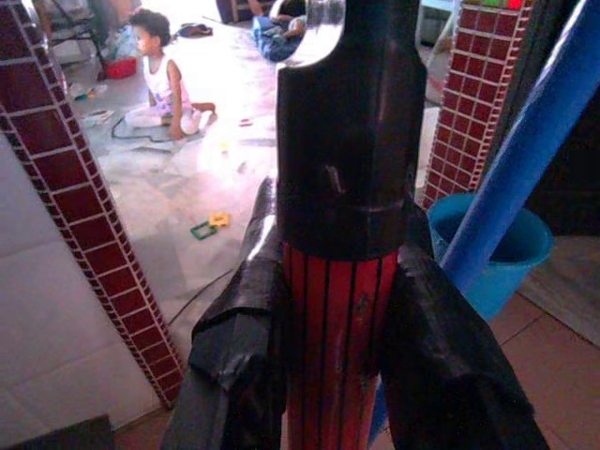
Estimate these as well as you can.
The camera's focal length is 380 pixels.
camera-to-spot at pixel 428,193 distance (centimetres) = 117.9
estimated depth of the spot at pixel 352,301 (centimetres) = 6.5
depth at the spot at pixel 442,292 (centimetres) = 6.4
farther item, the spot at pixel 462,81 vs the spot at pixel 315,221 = spot at pixel 462,81
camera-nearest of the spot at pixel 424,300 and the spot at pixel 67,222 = spot at pixel 424,300
